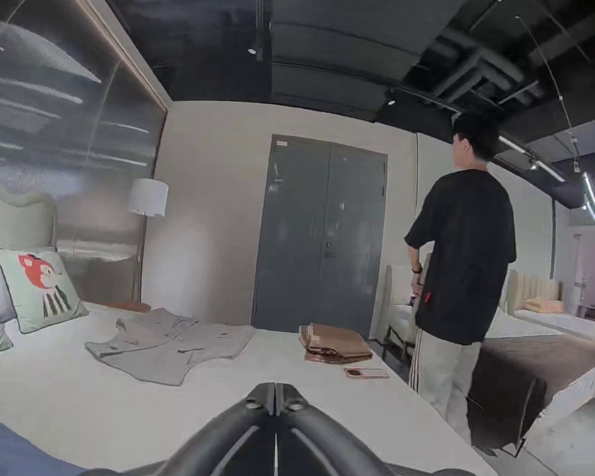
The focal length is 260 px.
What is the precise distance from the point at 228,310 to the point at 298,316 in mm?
803

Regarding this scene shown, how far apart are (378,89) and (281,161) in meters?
1.390

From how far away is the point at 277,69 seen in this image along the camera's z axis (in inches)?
91.96

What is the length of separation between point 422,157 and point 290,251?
2.194 metres

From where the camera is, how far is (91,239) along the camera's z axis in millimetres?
1683

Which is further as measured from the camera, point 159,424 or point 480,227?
point 480,227

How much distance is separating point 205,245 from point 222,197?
57.6 cm

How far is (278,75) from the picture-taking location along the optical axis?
2.436 m

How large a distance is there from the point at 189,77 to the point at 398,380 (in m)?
3.907

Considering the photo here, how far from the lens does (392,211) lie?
3067 mm

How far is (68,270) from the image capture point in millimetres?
1374

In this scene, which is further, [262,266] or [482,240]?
[262,266]

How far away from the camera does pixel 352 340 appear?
3.460ft

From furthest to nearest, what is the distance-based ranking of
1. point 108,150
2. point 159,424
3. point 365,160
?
point 365,160 → point 108,150 → point 159,424

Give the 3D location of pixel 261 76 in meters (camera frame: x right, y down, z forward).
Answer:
(-0.431, -2.164, 2.976)

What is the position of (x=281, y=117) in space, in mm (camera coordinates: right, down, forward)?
(-172, -1507, 2976)

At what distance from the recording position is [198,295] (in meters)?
2.686

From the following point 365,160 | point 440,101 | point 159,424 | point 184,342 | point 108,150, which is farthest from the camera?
point 365,160

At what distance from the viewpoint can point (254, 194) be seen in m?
2.873

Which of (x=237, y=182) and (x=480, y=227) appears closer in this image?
(x=480, y=227)

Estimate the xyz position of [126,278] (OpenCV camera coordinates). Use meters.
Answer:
(-1.785, 0.368, 2.253)

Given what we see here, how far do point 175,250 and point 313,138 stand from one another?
6.906ft

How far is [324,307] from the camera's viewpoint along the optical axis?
114.29 inches
